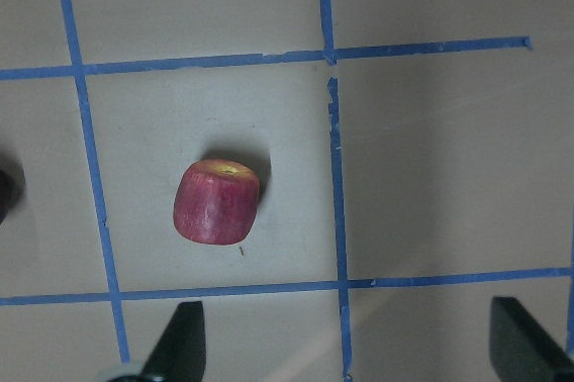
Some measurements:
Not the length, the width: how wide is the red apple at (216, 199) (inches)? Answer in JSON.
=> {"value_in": 2.8}
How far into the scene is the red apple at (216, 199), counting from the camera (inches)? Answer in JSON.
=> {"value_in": 15.7}
